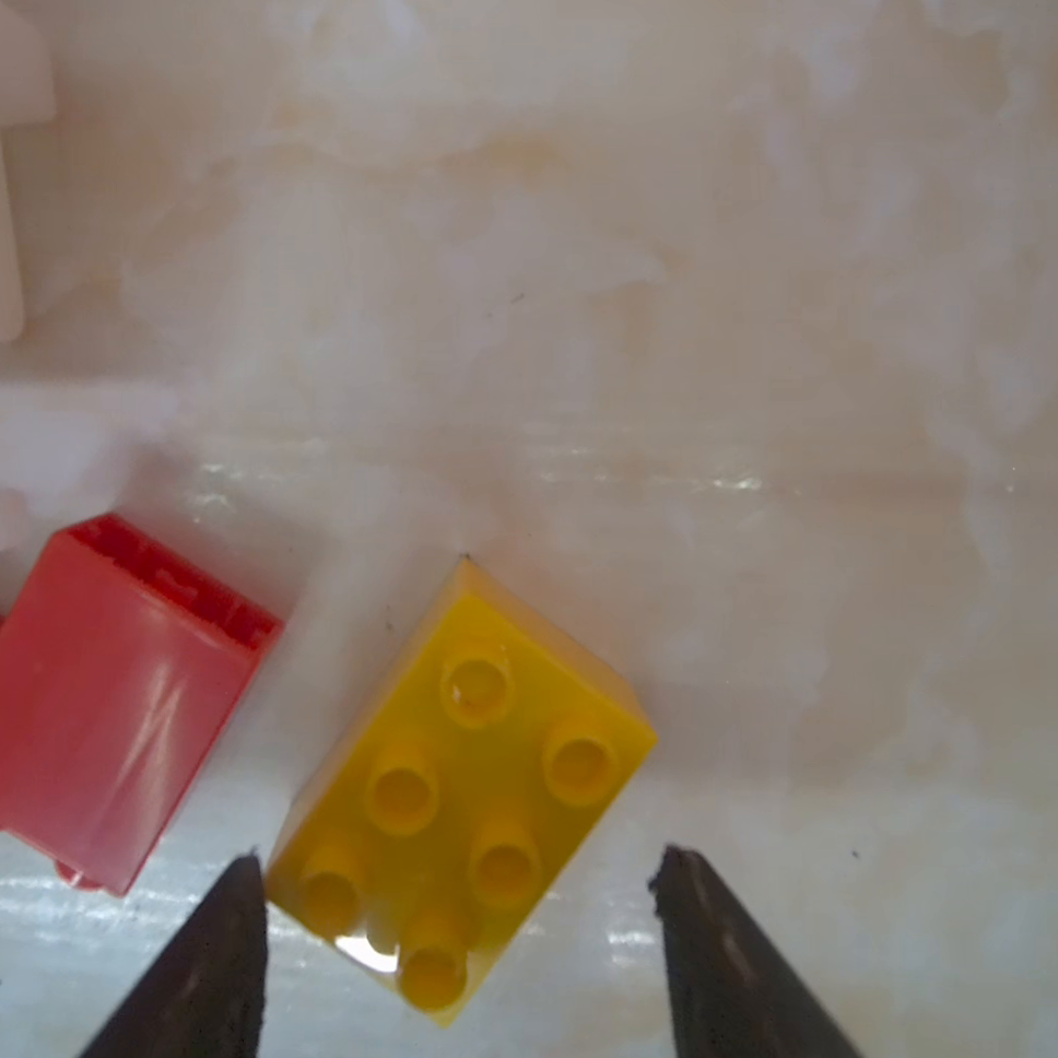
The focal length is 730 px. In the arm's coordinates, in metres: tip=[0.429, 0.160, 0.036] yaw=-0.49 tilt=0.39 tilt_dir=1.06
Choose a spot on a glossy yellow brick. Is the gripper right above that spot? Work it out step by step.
Glossy yellow brick: pixel (466, 782)
Where the gripper would land: (459, 906)
Gap right in the image ≈ 0.001 m
Gap up in the image ≈ 0.015 m
Image right, in the arm's axes = (cos(yaw), sin(yaw)) = (cos(-0.49), sin(-0.49)) = (0.882, -0.471)
Image up, in the arm's axes = (-sin(yaw), cos(yaw)) = (0.471, 0.882)
Move = gap right * image right + gap up * image up = 0.001 * (0.882, -0.471) + 0.015 * (0.471, 0.882) = (0.008, 0.013) m
New position = tip + move = (0.429, 0.160) + (0.008, 0.013) = (0.437, 0.173) m
Distance to move = sqrt(0.008^2 + 0.013^2) = 0.015 m
Lined up (within 0.02 m)? 0.015 < 0.02, so yes
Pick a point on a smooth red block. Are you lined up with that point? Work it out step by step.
Smooth red block: pixel (96, 714)
Where the gripper would land: (459, 906)
Gap right in the image ≈ -0.048 m
Gap up in the image ≈ 0.023 m
Image right, in the arm's axes = (cos(yaw), sin(yaw)) = (cos(-0.49), sin(-0.49)) = (0.882, -0.471)
Image up, in the arm's axes = (-sin(yaw), cos(yaw)) = (0.471, 0.882)
Move = gap right * image right + gap up * image up = -0.048 * (0.882, -0.471) + 0.023 * (0.471, 0.882) = (-0.032, 0.043) m
New position = tip + move = (0.429, 0.160) + (-0.032, 0.043) = (0.397, 0.203) m
Distance to move = sqrt((-0.032)^2 + 0.043^2) = 0.054 m
Lined up (within 0.02 m)? 0.054 >= 0.02, so no
